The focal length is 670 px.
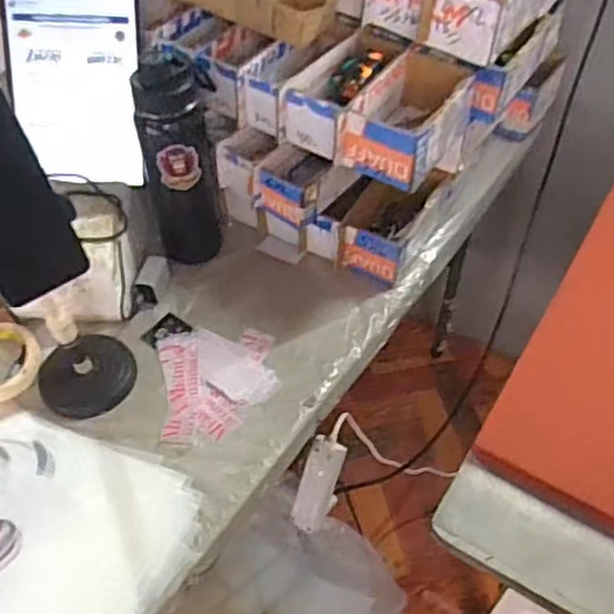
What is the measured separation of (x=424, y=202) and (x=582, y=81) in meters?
0.422

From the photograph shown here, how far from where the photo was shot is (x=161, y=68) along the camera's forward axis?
29.21 inches

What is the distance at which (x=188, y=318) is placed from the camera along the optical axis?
2.849ft

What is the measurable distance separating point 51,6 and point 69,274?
0.416 meters

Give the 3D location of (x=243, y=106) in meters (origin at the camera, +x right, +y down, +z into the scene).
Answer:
(-0.074, -0.237, 0.816)

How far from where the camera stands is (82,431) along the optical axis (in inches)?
30.16

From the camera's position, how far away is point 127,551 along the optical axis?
663 millimetres

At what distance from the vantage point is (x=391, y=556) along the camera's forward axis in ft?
4.638

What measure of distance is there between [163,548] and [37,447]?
0.633 feet

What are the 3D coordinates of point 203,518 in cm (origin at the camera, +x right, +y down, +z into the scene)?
(-10.6, 21.8, 69.3)

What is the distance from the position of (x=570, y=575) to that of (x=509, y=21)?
59.3cm

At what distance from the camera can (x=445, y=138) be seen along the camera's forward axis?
0.789m

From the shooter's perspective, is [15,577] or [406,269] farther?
[406,269]

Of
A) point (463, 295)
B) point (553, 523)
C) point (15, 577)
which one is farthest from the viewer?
point (463, 295)

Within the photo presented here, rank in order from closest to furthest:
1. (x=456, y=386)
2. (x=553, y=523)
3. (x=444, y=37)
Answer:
1. (x=553, y=523)
2. (x=444, y=37)
3. (x=456, y=386)

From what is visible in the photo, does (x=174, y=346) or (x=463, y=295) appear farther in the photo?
(x=463, y=295)

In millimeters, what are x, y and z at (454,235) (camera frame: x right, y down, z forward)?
(214, -104, 971)

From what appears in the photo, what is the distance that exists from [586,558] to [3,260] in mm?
531

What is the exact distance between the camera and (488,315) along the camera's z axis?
4.935 feet

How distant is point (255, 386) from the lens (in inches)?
31.11

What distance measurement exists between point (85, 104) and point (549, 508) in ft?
2.365

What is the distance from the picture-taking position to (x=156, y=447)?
75.3 cm

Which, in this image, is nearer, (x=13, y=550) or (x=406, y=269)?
(x=13, y=550)
